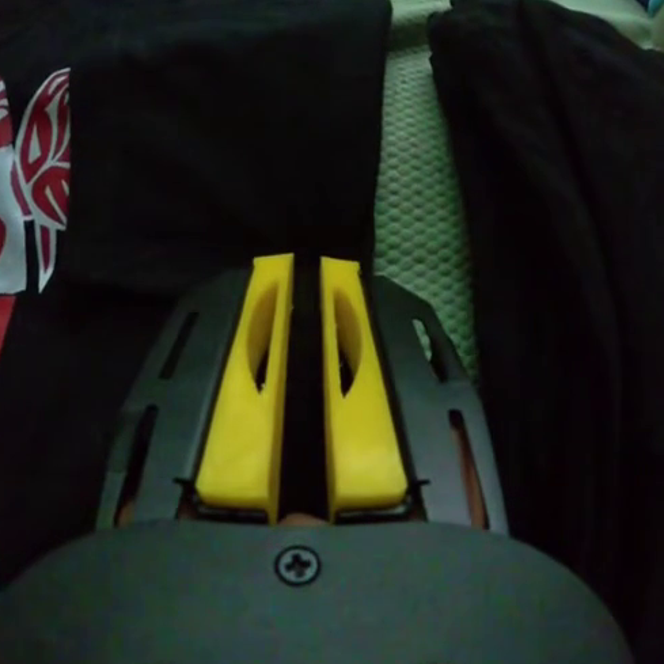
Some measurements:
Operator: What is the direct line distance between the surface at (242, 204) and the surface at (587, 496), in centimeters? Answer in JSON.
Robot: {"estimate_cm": 17.3}
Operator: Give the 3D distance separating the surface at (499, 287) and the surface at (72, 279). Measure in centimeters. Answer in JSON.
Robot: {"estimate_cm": 18.0}
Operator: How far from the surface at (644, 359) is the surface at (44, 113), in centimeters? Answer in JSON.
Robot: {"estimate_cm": 28.3}
